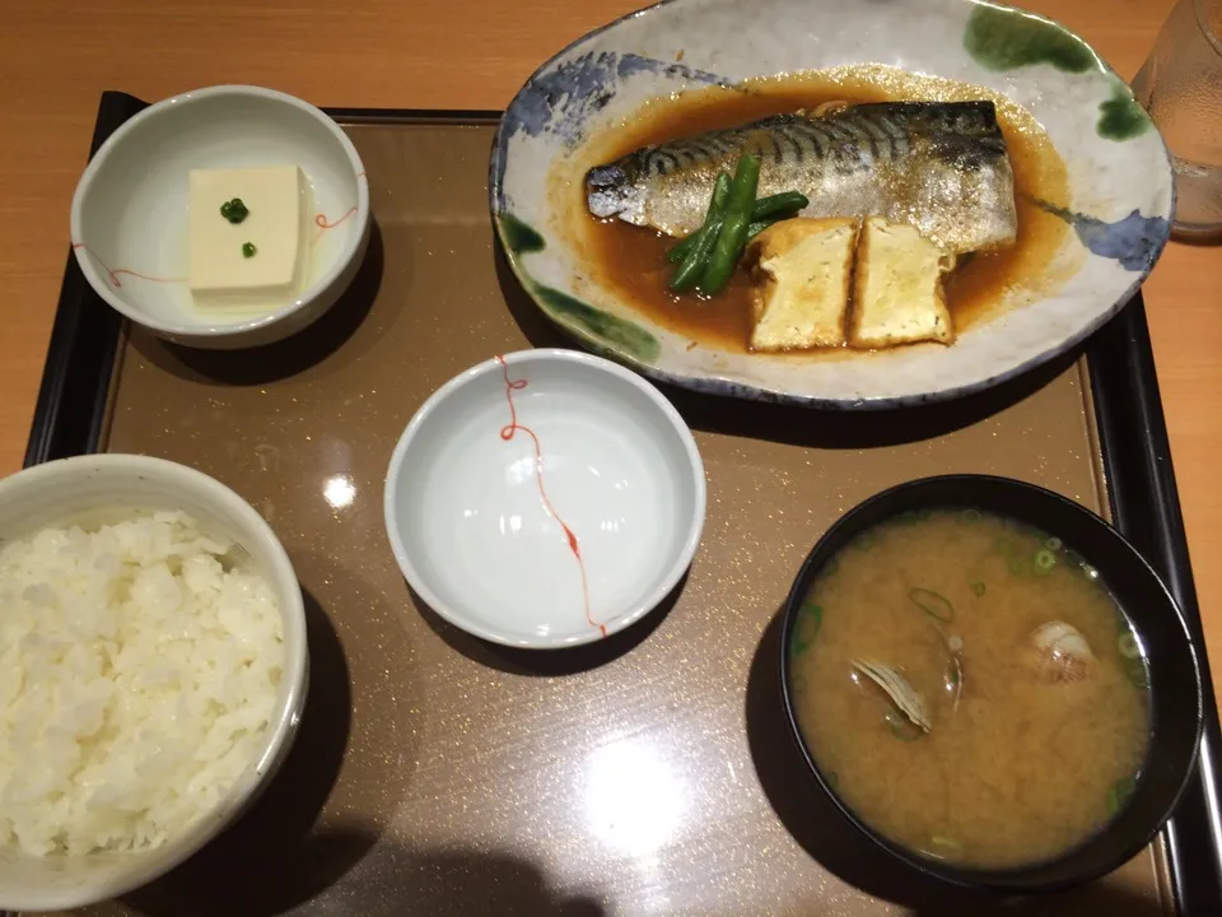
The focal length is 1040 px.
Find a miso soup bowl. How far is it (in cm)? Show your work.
Location: (1136, 605)
Edge pixels: (922, 479), (1151, 838)
Size in the image = √((1151 − 922)² + (838 − 479)²) = 426 px
True size ≈ 11.0 cm
Distance = focal length × true size / size in the image = 1040 × 11.0 / 426 = 26.9 cm
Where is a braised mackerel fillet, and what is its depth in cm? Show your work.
Location: (834, 173)
Edge pixels: (586, 177), (1010, 170)
Size in the image = √((1010 − 586)² + (177 − 170)²) = 424 px
True size ≈ 15.5 cm
Distance = focal length × true size / size in the image = 1040 × 15.5 / 424 = 38.0 cm
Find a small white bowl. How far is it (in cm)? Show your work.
Location: (550, 524)
Edge pixels: (387, 521), (703, 475)
Size in the image = √((703 − 387)² + (521 − 475)²) = 319 px
True size ≈ 10.1 cm
Distance = focal length × true size / size in the image = 1040 × 10.1 / 319 = 32.9 cm
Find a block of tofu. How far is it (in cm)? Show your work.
Location: (256, 229)
Edge pixels: (233, 307), (262, 168)
Size in the image = √((262 − 233)² + (307 − 168)²) = 142 px
True size ≈ 4.7 cm
Distance = focal length × true size / size in the image = 1040 × 4.7 / 142 = 34.4 cm
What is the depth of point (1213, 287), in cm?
37.5
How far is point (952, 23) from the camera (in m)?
0.396
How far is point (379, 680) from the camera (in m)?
0.311
